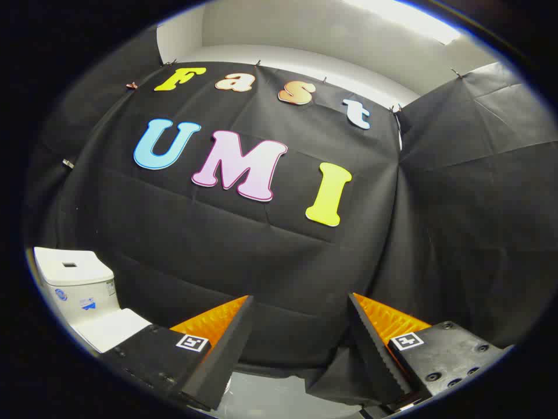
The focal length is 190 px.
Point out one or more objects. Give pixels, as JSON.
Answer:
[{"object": "flat white lid", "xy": [111, 328]}]

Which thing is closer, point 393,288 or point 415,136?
point 393,288

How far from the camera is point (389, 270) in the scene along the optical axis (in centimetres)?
69.4

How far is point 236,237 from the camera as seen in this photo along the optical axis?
2.420 feet

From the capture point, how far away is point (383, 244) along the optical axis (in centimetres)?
78.8

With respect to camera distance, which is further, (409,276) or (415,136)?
(415,136)

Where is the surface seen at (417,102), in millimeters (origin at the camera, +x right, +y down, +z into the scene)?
(821, -791, 763)

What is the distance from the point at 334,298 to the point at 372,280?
20.9 centimetres

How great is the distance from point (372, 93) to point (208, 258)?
1589mm

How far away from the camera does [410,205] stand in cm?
73.5

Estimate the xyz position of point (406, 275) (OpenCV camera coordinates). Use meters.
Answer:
(0.509, 0.308, 0.606)

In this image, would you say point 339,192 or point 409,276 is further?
point 339,192

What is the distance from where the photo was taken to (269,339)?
635mm

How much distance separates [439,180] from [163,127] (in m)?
1.374

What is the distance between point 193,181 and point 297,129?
56.9cm

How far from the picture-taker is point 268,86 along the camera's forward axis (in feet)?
3.028

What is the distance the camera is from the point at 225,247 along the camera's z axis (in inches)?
28.50

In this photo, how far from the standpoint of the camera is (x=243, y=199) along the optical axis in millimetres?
773
